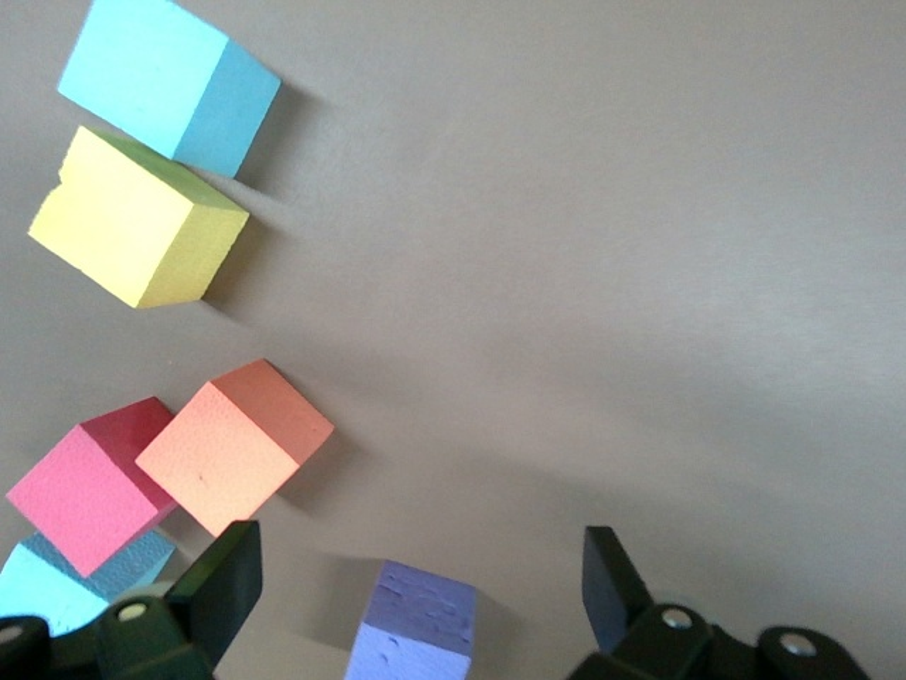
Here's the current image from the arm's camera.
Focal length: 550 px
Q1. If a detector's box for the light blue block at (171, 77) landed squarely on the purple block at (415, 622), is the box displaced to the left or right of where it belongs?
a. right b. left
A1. a

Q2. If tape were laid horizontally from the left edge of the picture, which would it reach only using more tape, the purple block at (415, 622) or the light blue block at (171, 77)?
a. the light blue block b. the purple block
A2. b

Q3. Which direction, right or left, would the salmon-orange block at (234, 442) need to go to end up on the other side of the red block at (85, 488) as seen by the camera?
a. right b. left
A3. b

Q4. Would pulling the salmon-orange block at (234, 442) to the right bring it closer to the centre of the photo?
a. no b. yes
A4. b

